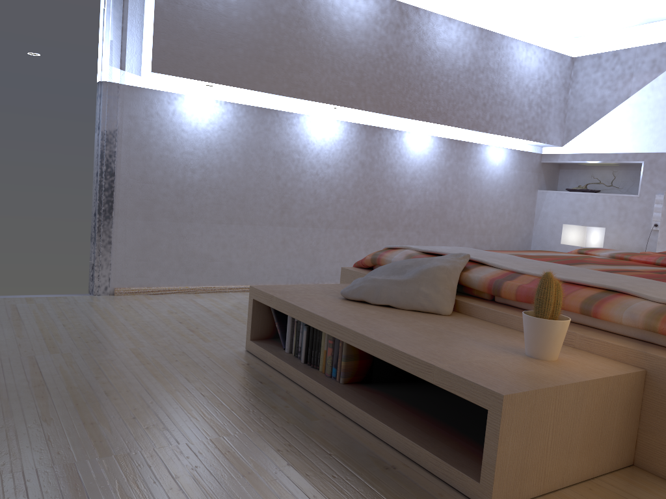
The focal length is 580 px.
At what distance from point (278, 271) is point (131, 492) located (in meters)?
2.89

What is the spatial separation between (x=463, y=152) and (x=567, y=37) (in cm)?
151

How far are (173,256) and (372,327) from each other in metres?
2.18

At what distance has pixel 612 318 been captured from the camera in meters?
1.95

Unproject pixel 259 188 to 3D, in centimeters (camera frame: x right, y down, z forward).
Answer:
(-52, -44, 410)

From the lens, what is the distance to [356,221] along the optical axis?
4585 millimetres

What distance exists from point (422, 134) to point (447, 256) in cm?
245

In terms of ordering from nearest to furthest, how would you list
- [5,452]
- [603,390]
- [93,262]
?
[5,452] → [603,390] → [93,262]

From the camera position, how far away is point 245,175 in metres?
4.02

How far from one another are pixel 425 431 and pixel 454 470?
232 millimetres

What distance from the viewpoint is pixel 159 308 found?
3.39m

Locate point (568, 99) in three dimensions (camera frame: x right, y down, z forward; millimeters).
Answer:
(2217, -1420, 5439)

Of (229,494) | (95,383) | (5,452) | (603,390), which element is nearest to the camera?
(229,494)

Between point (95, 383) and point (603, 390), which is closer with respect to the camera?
point (603, 390)

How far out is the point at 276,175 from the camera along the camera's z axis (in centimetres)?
415

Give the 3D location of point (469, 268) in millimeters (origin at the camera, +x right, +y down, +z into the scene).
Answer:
(613, 83, 2593)

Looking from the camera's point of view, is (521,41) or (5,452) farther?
(521,41)

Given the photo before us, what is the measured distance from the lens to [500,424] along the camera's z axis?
1.42 m

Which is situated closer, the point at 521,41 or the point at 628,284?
the point at 628,284

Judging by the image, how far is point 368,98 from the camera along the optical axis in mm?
4225

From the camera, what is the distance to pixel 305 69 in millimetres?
3921

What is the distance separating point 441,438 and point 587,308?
737mm

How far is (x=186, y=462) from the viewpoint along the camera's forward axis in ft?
5.16
